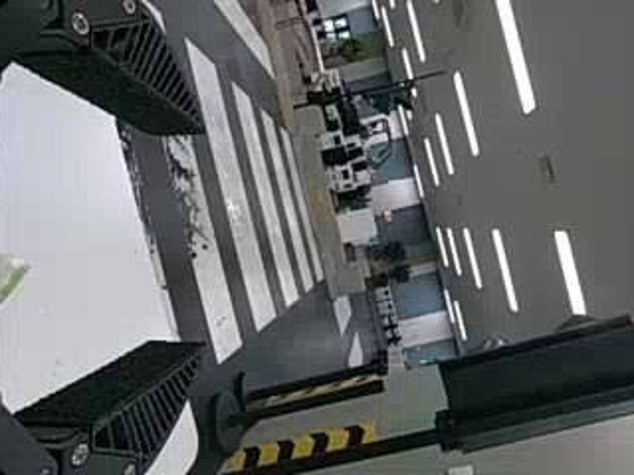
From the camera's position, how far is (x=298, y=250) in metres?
5.192

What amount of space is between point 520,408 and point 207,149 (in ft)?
8.393

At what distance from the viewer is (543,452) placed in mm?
2038

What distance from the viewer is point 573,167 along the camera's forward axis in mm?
3297

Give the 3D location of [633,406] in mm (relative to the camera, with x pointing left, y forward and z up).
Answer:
(-1095, 1392, -590)

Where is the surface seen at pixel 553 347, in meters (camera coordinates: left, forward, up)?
(-0.840, 1.455, -0.391)

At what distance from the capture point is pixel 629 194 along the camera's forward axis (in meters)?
2.624

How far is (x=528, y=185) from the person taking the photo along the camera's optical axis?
14.598ft

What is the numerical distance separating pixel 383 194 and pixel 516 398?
13.356 metres

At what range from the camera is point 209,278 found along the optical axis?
2.660 m

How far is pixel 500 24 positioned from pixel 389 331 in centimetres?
1180.6

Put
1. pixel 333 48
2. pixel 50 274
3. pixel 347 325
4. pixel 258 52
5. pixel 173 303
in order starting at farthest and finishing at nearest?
pixel 333 48 > pixel 347 325 > pixel 258 52 > pixel 173 303 > pixel 50 274

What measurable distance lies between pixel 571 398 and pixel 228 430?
66.99 inches

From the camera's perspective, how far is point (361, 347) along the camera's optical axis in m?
8.565

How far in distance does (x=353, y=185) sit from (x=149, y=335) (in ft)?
29.213

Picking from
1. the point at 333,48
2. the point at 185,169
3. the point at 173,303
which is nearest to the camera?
the point at 173,303

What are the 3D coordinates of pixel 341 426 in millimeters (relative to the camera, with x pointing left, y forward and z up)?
(-140, 2384, -1051)

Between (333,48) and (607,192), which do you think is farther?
(333,48)

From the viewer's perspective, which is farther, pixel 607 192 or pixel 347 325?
pixel 347 325

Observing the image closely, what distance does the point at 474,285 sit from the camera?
893.3 cm

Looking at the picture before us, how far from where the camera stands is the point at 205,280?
101.98 inches

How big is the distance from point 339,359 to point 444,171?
501.1 centimetres

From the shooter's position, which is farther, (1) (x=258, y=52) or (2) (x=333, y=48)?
(2) (x=333, y=48)
